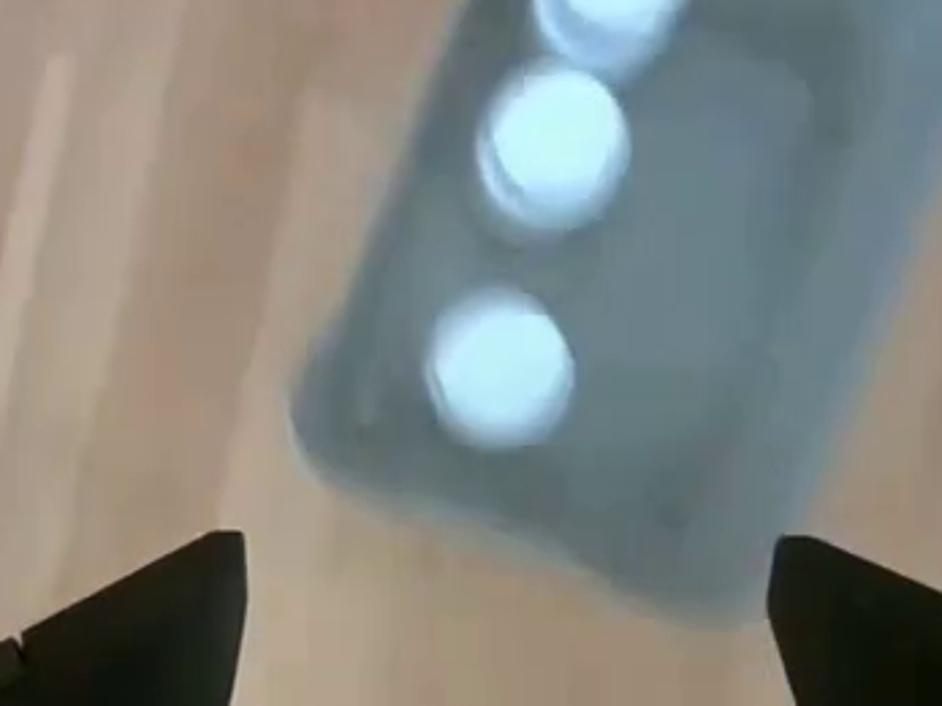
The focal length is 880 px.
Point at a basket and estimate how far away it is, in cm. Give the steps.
Location: (718, 441)
Opposite edges: (423, 108), (886, 298)
Span in pixels = sqrt((886 - 423)^2 + (298 - 108)^2) = 500 px
Real span ≈ 17.7 cm
Distance from the camera = focal length * real span / span in pixels = 880 * 17.7 / 500 = 31.2 cm
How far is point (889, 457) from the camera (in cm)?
31.0
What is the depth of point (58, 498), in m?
0.31
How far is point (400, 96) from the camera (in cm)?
31.1
